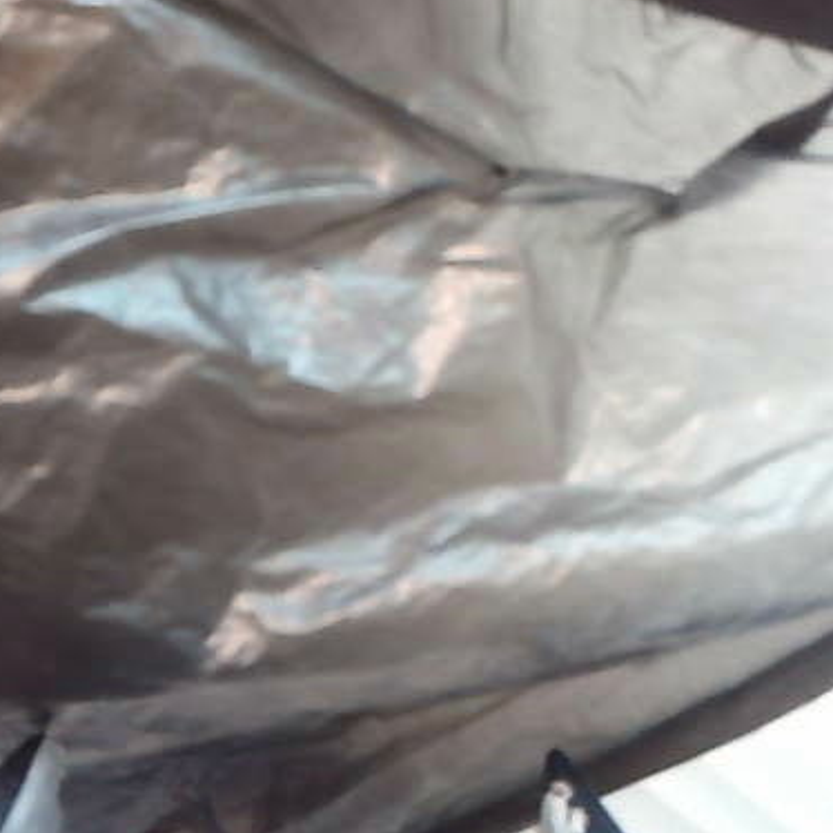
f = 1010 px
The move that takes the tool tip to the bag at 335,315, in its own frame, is 0.2 inches to the right, 1.6 inches up and 0.4 inches forward.
